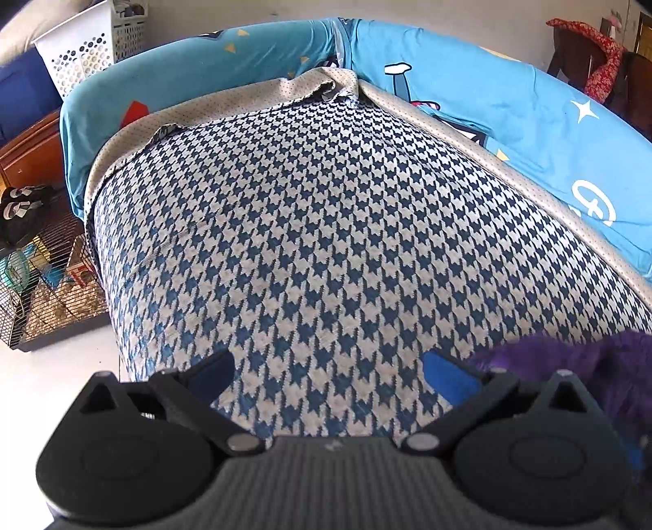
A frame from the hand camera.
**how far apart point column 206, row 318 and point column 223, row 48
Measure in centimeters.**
About 45.9 cm.

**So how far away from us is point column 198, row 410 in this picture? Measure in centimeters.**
Roughly 7.1 cm.

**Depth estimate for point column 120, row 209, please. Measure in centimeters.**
30.8 cm, roughly.

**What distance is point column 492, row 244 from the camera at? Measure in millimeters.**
Close to 288 mm.

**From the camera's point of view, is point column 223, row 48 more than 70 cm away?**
no

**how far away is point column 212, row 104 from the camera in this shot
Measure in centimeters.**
42.8 cm or so.

